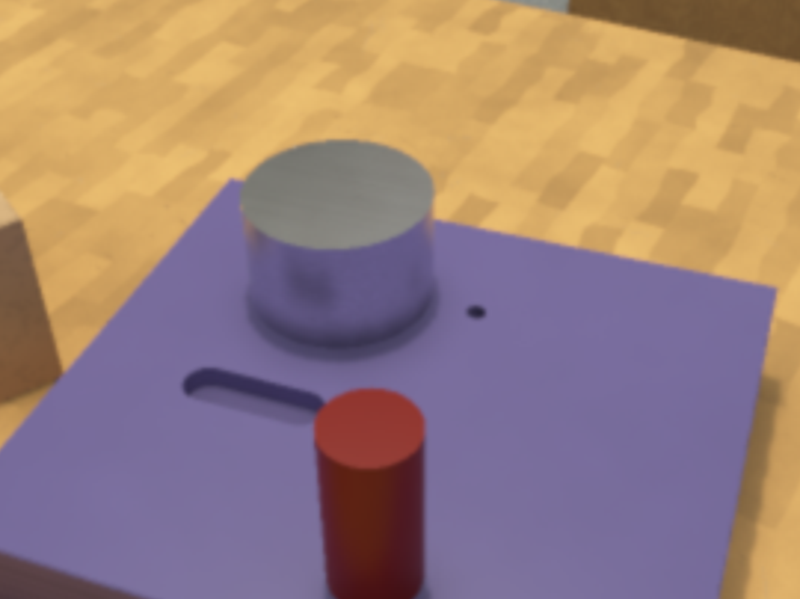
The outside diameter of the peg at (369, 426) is 2.1 cm.
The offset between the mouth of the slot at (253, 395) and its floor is 0.6 cm.
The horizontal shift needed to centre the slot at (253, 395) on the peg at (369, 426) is 6.4 cm.
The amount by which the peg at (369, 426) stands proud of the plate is 4.5 cm.
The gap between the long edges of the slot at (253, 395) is 1.2 cm.
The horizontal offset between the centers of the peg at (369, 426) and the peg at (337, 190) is 9.9 cm.
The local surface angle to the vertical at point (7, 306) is 0°.
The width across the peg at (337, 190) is 5.1 cm.
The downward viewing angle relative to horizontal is 39°.
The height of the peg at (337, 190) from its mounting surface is 3.2 cm.
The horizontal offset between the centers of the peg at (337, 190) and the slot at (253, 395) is 4.8 cm.
